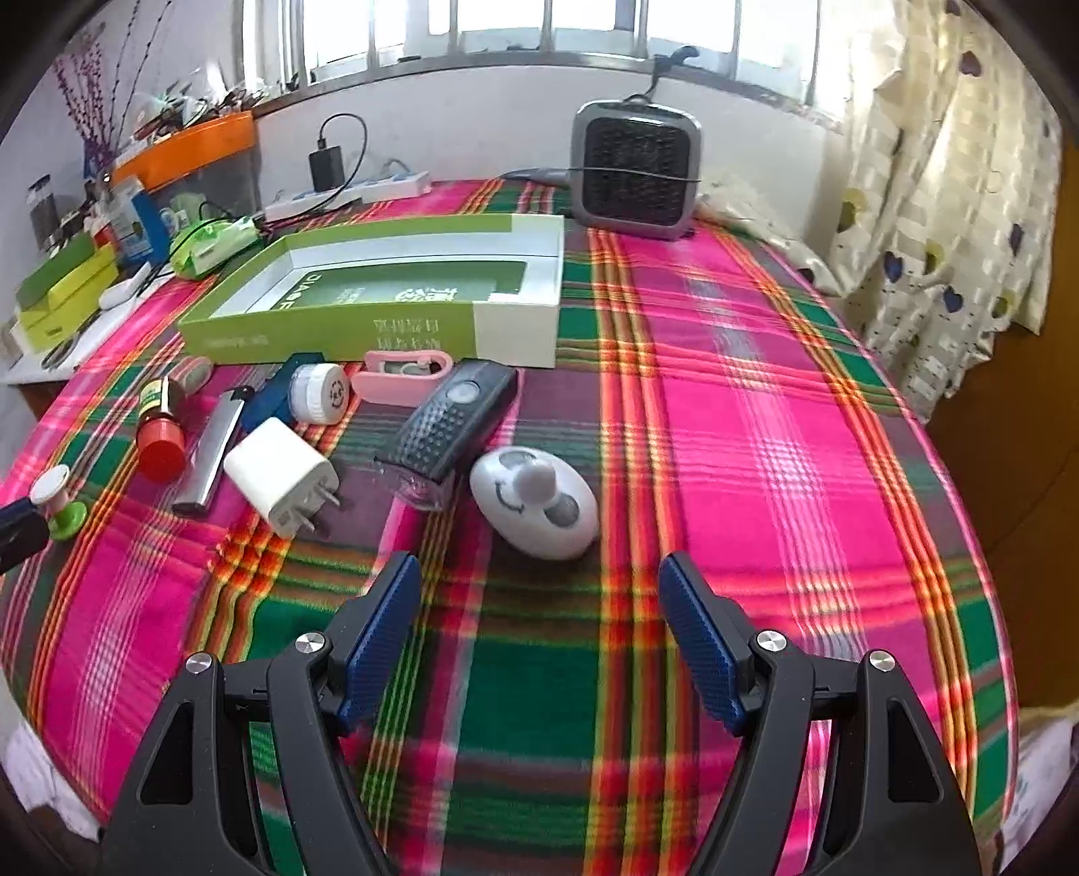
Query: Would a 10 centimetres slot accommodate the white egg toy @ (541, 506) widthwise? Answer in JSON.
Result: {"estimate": true}
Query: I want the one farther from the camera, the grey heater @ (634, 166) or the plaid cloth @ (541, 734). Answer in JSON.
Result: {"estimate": "grey heater"}
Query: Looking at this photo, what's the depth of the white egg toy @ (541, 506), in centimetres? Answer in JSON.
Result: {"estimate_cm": 12.3}
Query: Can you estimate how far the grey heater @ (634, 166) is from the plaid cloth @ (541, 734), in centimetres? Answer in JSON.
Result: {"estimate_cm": 39.0}
